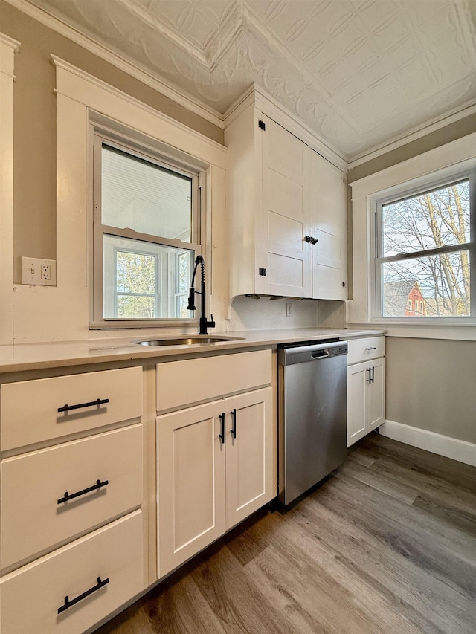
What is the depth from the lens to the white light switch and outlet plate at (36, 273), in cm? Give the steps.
Opposite edges: (20, 271), (56, 271)
Physical span across the line of sight ≈ 16.7 cm
Apparent span = 56 - 20 = 36 px
Focal length ≈ 260 px
Distance = focal length * physical span / apparent span = 260 * 16.7 / 36 = 120.6 cm
